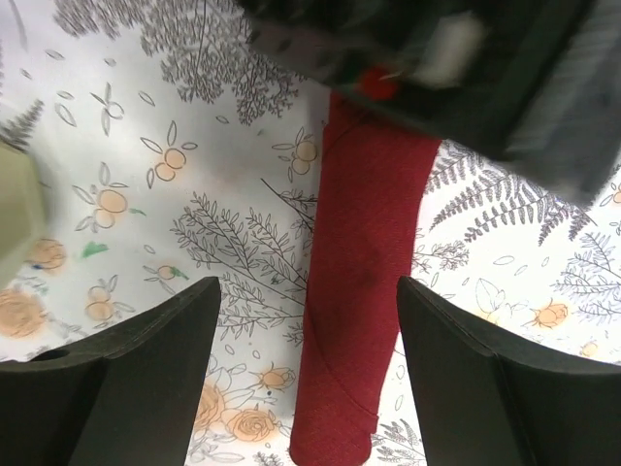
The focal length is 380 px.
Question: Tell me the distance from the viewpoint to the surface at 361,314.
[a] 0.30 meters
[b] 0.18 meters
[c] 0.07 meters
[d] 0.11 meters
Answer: [b]

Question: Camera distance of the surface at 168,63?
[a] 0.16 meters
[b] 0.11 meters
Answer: [a]

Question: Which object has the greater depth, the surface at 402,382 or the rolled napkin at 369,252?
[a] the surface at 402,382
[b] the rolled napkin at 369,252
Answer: [a]

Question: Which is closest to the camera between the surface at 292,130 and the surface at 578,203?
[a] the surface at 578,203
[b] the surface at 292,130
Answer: [a]

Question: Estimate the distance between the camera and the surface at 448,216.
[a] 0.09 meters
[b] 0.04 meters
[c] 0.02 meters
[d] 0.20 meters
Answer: [d]

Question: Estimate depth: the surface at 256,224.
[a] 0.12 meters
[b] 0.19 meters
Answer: [b]

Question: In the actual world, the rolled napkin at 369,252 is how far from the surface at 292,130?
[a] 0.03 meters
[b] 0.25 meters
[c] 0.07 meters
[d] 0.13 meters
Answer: [c]

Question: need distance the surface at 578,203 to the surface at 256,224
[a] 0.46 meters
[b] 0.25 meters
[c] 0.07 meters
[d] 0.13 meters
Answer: [d]

